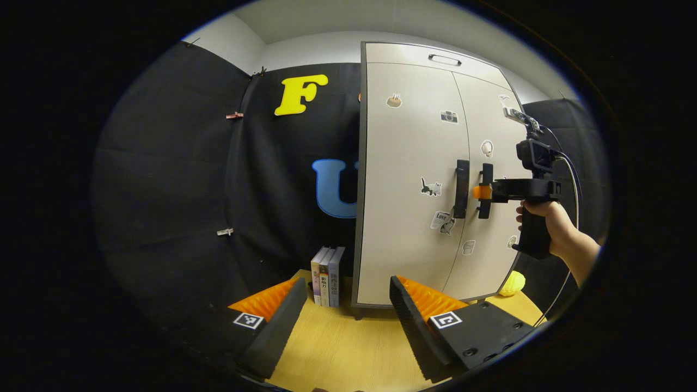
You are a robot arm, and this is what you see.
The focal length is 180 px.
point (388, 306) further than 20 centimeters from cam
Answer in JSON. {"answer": true}
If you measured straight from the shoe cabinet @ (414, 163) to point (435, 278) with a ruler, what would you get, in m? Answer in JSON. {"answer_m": 0.36}
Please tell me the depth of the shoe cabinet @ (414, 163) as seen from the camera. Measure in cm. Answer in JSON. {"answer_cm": 37}
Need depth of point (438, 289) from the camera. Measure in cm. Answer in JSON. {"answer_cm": 40}
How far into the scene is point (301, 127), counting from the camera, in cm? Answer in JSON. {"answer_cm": 80}
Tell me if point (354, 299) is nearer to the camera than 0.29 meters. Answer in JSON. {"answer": false}
